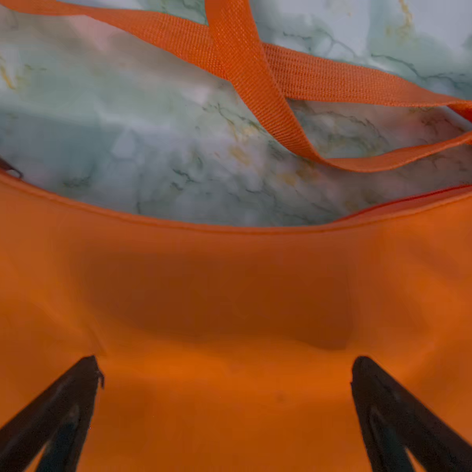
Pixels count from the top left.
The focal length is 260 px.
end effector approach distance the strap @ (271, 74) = 7.8 centimetres
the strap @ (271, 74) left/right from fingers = right: 2.4 centimetres
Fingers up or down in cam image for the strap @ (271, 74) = up
